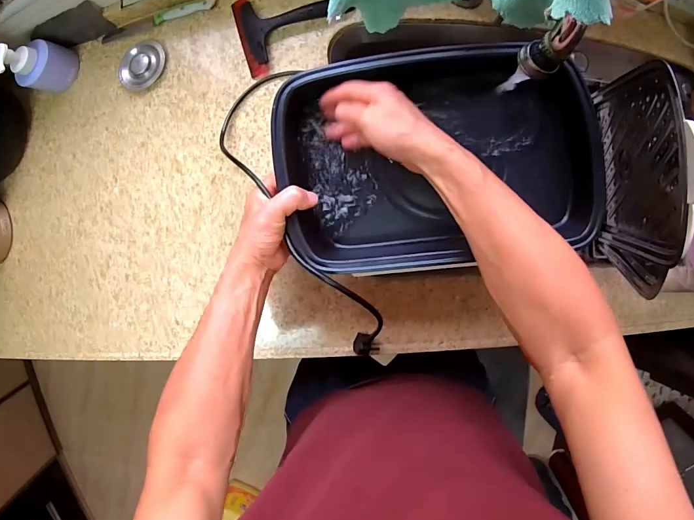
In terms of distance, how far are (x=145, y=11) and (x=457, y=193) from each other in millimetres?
561

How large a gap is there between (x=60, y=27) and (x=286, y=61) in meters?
0.39

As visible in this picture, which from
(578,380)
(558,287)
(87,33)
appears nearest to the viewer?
(578,380)

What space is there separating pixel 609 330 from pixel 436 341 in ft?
1.09

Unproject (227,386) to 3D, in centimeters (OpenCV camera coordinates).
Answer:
(-11.6, 12.1, 36.6)

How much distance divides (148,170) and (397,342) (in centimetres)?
46.1

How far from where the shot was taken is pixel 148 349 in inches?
24.06

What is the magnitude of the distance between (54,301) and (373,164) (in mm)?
610

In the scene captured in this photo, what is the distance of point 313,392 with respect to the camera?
634 mm

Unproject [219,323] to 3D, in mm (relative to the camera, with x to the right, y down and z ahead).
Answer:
(-129, 63, 393)

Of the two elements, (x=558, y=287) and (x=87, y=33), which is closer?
(x=558, y=287)

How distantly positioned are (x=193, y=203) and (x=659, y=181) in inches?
24.36

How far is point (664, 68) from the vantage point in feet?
0.94

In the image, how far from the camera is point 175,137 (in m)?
0.55

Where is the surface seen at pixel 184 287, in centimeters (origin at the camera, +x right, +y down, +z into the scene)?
(-24.9, 3.9, 58.7)

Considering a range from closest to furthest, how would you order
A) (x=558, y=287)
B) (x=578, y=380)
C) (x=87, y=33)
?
(x=578, y=380), (x=558, y=287), (x=87, y=33)

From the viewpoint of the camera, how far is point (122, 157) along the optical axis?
559 millimetres

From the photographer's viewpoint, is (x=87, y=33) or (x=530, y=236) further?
(x=87, y=33)

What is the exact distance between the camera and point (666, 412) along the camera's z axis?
4.643ft

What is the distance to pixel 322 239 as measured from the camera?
487mm

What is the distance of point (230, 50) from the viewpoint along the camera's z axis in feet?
1.73

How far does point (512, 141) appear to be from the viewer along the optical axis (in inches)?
17.08
